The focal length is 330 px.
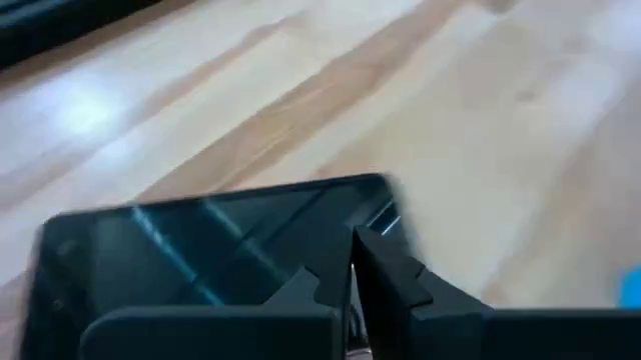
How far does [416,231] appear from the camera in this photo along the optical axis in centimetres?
16.8

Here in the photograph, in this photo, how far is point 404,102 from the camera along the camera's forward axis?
21.1 cm

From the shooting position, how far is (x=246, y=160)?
0.577ft

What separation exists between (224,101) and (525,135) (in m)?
0.19

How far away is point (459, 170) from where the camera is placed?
190 millimetres

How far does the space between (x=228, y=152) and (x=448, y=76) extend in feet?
0.53

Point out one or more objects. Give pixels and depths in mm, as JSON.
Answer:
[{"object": "black phone", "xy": [201, 251], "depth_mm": 143}]

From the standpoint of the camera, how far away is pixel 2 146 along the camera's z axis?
0.531 ft

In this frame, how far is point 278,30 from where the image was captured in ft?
0.75

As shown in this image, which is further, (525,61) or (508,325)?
(525,61)

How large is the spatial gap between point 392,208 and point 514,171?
3.38 inches

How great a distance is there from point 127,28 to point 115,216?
0.14m

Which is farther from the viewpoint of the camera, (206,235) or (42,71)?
(42,71)

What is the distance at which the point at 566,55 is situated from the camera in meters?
0.26

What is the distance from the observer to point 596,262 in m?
0.17

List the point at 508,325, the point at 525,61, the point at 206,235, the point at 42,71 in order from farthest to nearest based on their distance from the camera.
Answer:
the point at 525,61, the point at 42,71, the point at 206,235, the point at 508,325

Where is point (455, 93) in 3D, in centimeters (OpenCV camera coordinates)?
(9.0, -6.1, 22.1)

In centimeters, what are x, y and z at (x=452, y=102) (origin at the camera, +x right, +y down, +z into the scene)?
(8.6, -5.3, 21.6)
